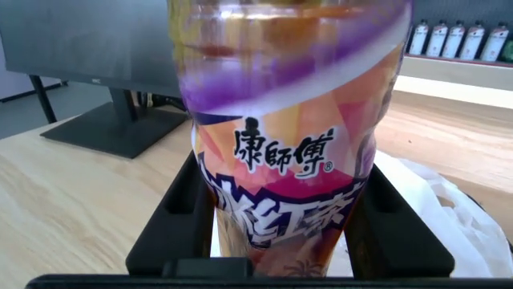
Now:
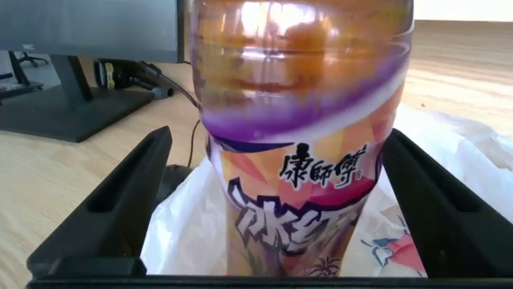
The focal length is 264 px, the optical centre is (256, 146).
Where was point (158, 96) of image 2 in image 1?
[190, 117]
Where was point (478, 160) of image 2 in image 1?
[431, 198]
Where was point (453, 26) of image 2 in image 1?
hidden
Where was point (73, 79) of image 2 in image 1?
[125, 103]
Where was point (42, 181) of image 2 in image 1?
[113, 191]
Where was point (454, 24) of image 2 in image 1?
hidden
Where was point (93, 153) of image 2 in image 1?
[145, 169]
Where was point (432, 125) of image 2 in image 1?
[403, 169]
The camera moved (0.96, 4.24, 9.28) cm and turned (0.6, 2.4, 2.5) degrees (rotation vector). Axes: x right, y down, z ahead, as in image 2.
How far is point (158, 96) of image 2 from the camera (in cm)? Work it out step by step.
Same point in image 1: (190, 117)
Lens distortion: small
Corrected for the turn = (190, 117) rotated by (-0.6, -2.4, -2.5) degrees = (177, 123)
Disparity in y = 123 − 96 = 27 px
Pixels from centre = 123 − 146 = -23 px
Depth = (focal length × move down − pixels from centre × move ahead) / disparity = (264 × 4.24 − (-23) × 9.28) / 27 = (1119.36 − (-213.44)) / 27 = 1332.8 / 27 = 49.4 cm
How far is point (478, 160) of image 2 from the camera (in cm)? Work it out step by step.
Same point in image 1: (431, 198)
Lens distortion: small
Corrected for the turn = (431, 198) rotated by (-0.6, -2.4, -2.5) degrees = (418, 192)
Disparity in x = 418 − 478 = -60 px
Pixels from centre = 418 − 256 = 162 px
Depth = (focal length × move right − pixels from centre × move ahead) / disparity = (264 × 0.96 − 162 × 9.28) / (-60) = (253.44 − 1503.36) / (-60) = -1249.92 / (-60) = 20.8 cm
